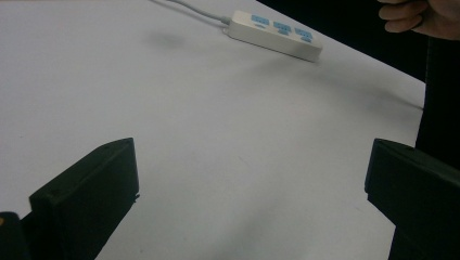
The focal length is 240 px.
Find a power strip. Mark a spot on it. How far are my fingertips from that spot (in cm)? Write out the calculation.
Where the fingertips would meet: at (250, 145), depth ≈ 11.4 cm
Power strip: at (251, 28), depth ≈ 39.3 cm
Forward = object depth - fingertip depth = 39.3 - 11.4 = 27.9 cm
Right of the fingertips ≈ 2.6 cm
Down from the fingertips ≈ -17.8 cm
Distance = √(forward² + right² + down²) = √(27.9² + 2.6² + (-17.8)²) = 33.2 cm
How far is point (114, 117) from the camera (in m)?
0.212
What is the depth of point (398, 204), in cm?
7.8
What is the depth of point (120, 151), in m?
0.073
